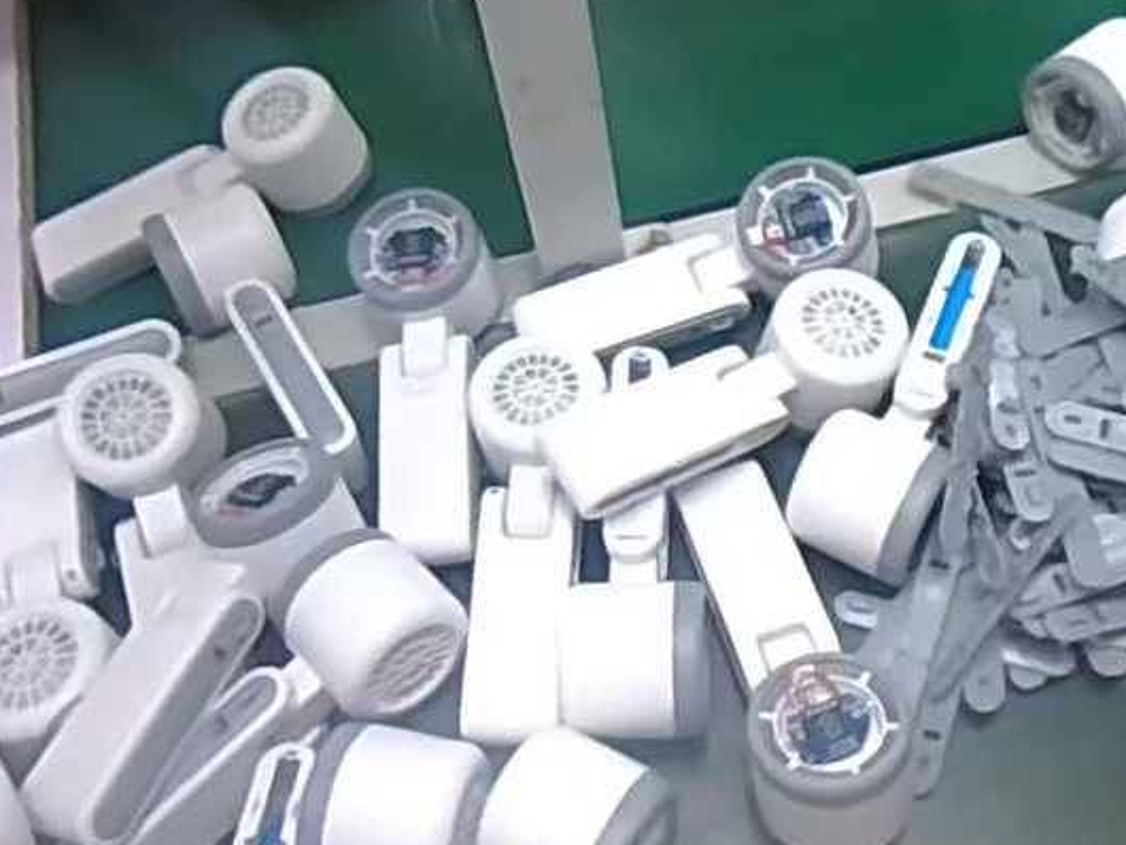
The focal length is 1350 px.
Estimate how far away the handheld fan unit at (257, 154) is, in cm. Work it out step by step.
Edges: (52, 301), (343, 100)
Actual size ≈ 17.5 cm
Size in pixels = √((343 − 52)² + (301 − 100)²) = 354 px
Depth = focal length × actual size ÷ size in pixels = 1350 × 17.5 ÷ 354 = 66.7 cm
